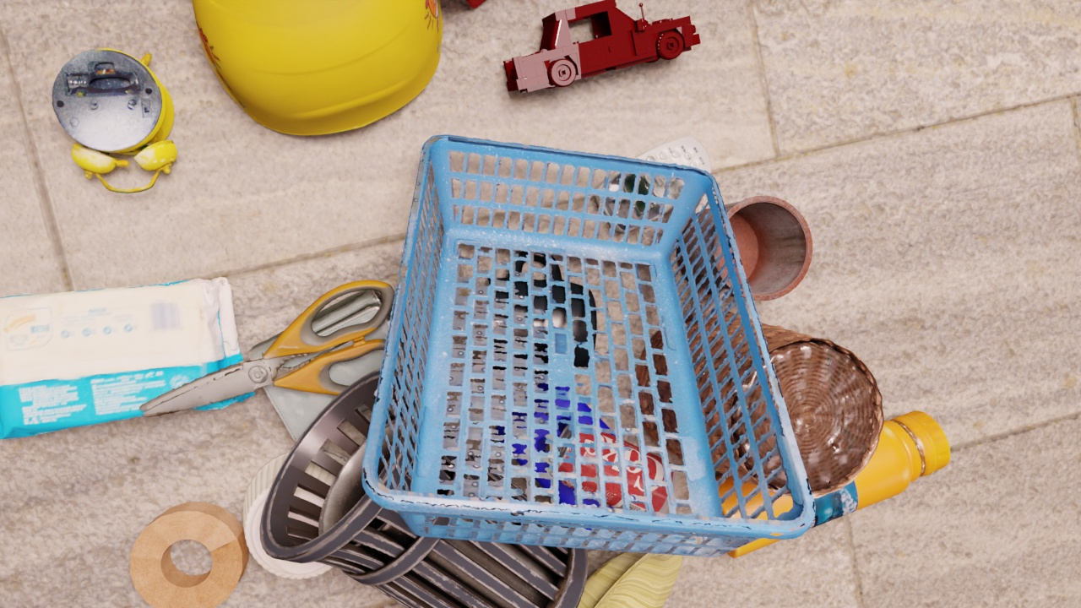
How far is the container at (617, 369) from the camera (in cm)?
57.1
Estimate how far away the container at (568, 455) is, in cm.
70.7
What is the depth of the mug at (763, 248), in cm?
71.0
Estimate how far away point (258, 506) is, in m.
0.654
